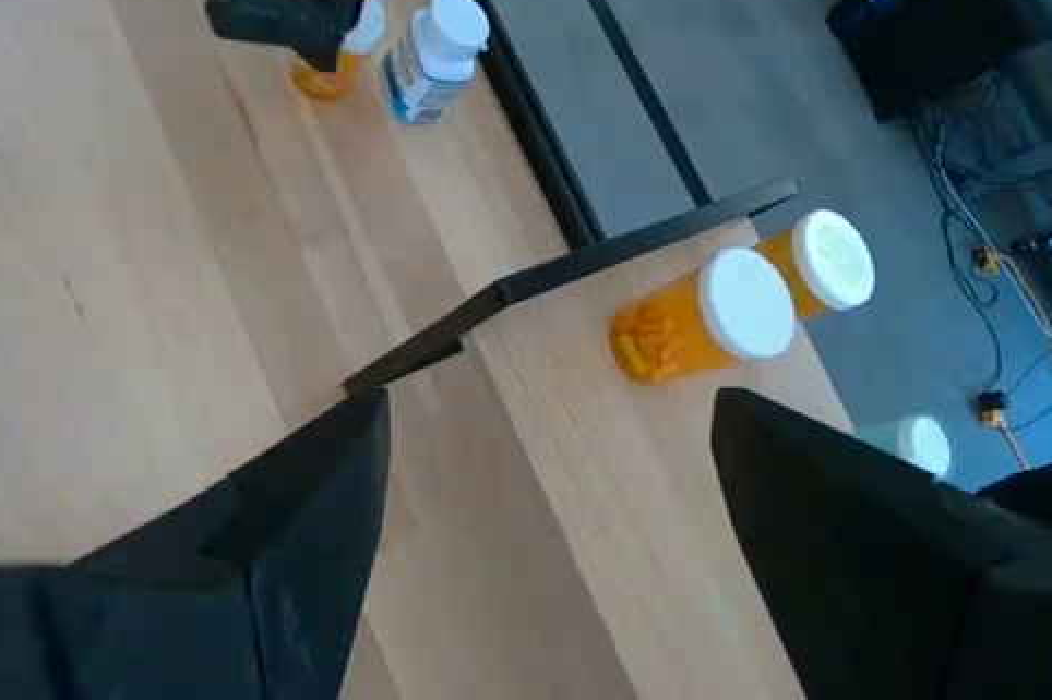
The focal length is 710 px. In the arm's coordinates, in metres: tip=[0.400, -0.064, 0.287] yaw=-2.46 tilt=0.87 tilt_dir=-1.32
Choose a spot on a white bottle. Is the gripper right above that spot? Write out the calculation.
White bottle: at (428, 64)
Going straight down, the gripper lands at: (239, 548)
Gap right in the image: about 0.067 m
Gap up in the image: about 0.286 m
Image right, in the arm's axes = (cos(yaw), sin(yaw)) = (cos(-2.46), sin(-2.46)) = (-0.777, -0.630)
Image up, in the arm's axes = (-sin(yaw), cos(yaw)) = (0.630, -0.777)
Move = gap right * image right + gap up * image up = 0.067 * (-0.777, -0.630) + 0.286 * (0.630, -0.777) = (0.128, -0.264) m
Goal = tip + move = (0.400, -0.064) + (0.128, -0.264) = (0.528, -0.328) m
Distance to move = sqrt(0.128^2 + (-0.264)^2) = 0.293 m
Lined up (within 0.02 m)? 0.293 >= 0.02, so no
